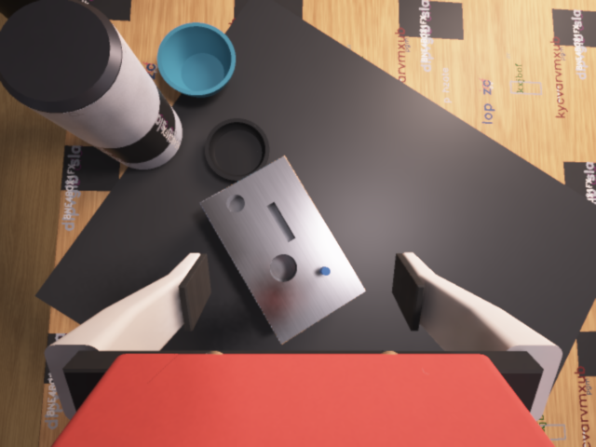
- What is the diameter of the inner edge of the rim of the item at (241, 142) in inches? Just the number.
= 2.0
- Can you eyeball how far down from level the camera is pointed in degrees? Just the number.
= 83
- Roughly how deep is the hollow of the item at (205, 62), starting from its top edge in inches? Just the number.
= 0.9
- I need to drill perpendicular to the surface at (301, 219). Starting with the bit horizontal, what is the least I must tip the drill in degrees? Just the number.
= 90
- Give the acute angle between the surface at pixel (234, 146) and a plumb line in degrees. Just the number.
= 90
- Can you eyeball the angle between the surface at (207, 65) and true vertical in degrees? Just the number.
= 90
